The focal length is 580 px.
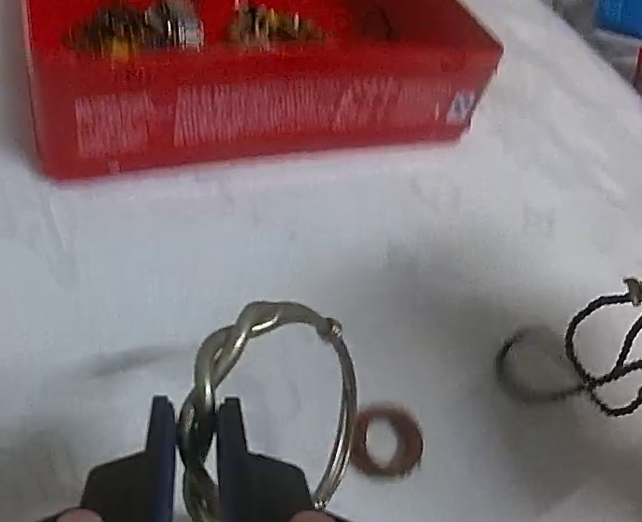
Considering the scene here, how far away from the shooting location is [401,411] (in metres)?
0.22

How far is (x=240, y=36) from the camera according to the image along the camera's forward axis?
1.116 feet

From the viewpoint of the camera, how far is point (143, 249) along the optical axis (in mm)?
237

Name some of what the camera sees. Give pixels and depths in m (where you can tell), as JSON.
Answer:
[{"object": "bangle", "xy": [268, 403]}, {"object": "red box", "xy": [249, 123], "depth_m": 0.264}]

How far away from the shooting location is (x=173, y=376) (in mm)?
208

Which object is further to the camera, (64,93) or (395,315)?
(395,315)

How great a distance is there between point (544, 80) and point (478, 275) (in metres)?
0.25

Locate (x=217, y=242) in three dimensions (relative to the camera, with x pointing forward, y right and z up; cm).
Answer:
(25.0, -4.5, 0.8)

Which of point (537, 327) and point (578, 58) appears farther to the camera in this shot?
point (578, 58)

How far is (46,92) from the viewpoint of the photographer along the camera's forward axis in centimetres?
20.5

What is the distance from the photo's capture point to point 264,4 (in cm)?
39.0

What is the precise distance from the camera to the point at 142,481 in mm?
90

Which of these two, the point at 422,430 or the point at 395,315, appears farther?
the point at 395,315

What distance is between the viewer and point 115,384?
199mm

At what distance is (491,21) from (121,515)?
0.52 meters

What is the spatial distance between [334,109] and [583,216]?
0.588ft

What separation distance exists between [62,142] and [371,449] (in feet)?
0.59

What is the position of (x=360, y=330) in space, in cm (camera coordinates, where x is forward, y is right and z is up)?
(24.4, 1.7, -2.9)
